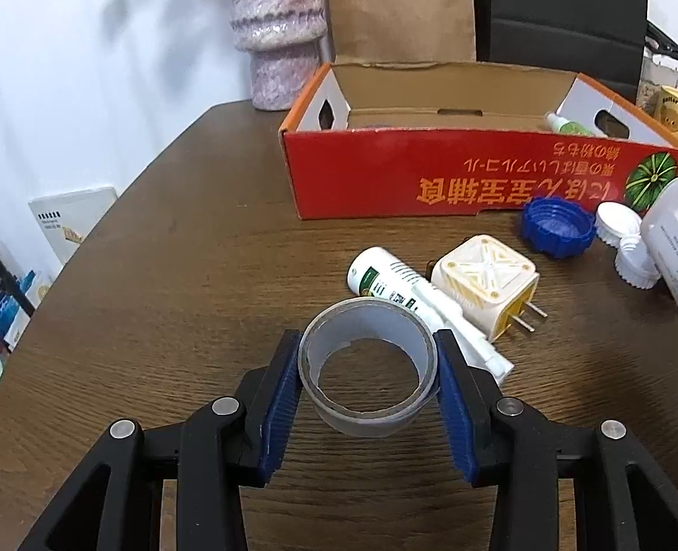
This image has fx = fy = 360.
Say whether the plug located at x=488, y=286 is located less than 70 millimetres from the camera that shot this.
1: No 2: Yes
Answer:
1
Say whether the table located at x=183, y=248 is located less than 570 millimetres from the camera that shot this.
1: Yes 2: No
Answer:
1
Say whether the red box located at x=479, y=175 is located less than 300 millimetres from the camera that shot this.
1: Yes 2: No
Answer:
1
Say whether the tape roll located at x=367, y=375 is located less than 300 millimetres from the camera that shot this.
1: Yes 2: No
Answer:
1
